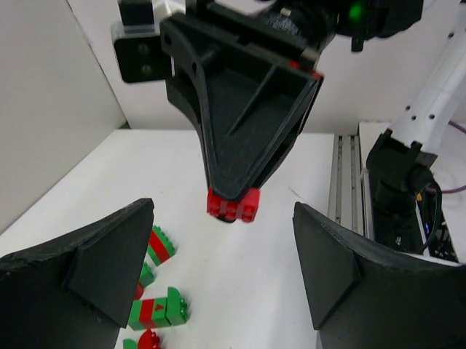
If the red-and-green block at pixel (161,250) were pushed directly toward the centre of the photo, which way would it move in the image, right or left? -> right
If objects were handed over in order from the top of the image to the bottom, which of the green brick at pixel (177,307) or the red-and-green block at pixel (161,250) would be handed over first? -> the red-and-green block
